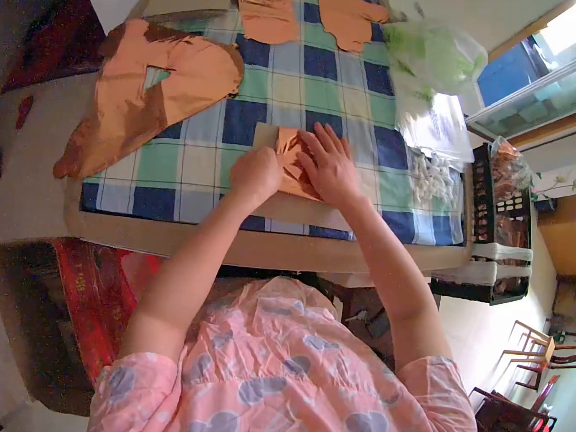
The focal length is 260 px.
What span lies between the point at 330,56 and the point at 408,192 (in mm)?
340

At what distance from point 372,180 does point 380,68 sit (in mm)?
294

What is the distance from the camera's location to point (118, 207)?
1.172ft

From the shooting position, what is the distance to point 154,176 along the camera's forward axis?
1.243 feet

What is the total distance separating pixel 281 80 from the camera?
17.92 inches

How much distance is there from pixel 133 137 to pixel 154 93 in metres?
0.10

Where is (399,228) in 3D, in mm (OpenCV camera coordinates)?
(220, 24, 472)

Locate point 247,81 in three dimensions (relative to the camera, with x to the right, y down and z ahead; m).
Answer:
(-0.072, -0.255, 0.437)

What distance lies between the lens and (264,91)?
442 mm

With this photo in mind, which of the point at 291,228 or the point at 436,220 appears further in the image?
the point at 436,220

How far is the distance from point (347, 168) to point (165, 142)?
12.25 inches

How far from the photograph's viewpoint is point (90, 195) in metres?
0.34

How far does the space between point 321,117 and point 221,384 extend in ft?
1.49

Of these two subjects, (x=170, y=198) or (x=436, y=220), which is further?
(x=436, y=220)

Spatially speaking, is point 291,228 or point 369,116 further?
point 369,116

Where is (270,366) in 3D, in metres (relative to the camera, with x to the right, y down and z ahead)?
(-0.017, 0.171, 0.255)

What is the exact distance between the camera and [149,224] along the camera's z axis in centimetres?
31.1

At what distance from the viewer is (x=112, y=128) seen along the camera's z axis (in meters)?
0.37

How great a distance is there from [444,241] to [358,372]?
390 mm

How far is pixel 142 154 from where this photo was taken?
37.8 cm

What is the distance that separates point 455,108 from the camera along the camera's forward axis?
1.812 feet
